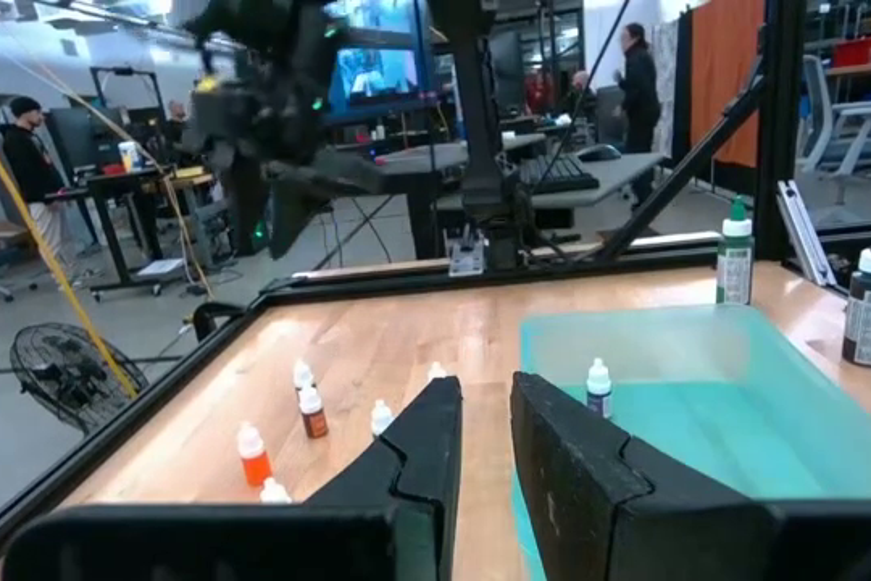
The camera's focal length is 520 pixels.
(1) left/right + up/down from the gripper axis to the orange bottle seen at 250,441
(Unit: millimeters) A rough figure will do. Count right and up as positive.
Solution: (-145, -177)
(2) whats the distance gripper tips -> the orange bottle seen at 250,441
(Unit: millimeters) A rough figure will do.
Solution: 324
